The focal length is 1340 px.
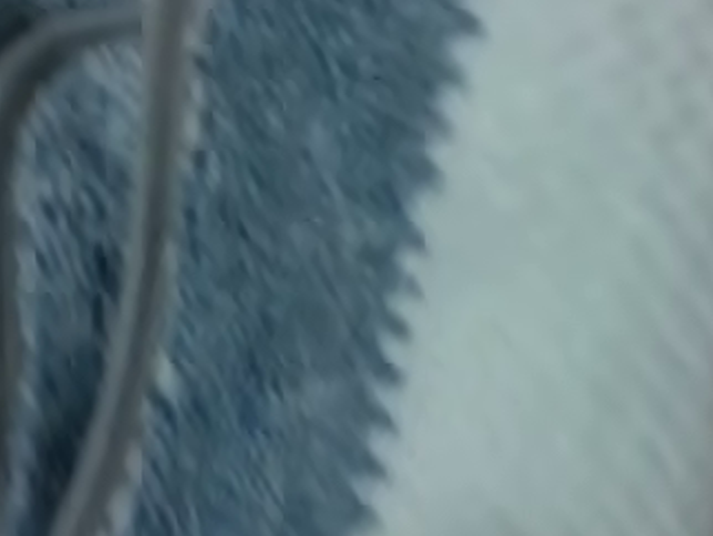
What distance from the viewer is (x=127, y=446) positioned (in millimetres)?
220

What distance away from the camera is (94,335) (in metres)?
0.231

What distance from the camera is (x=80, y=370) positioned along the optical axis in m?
0.232

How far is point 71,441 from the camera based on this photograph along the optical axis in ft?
0.766

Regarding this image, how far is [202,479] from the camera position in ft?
0.716

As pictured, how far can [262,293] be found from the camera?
0.704 ft

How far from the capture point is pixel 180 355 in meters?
0.218

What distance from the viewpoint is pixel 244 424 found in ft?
0.711

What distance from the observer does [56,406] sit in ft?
0.764
